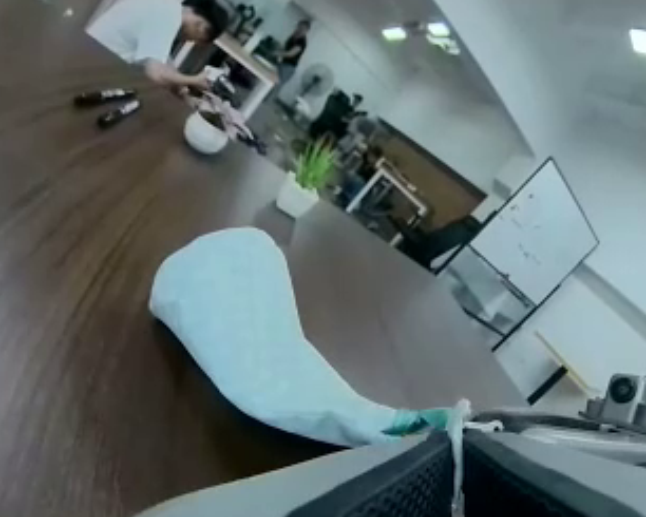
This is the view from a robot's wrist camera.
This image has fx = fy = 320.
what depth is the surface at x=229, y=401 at 198 millimetres
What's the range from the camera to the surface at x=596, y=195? 2359 millimetres
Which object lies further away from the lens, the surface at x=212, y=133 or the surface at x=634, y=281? the surface at x=634, y=281
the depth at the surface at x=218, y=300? 199 millimetres
